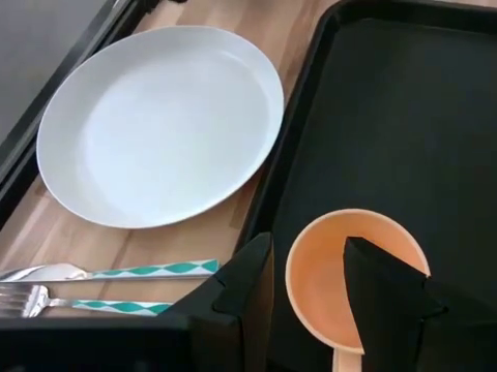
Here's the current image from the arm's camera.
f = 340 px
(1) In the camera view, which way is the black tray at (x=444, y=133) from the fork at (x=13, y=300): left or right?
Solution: Right.
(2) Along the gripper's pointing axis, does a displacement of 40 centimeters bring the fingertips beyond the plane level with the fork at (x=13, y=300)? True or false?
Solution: True.
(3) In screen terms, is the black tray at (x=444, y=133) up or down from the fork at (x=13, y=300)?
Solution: Up.
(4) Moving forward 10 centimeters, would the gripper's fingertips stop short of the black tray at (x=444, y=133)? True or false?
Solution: True.
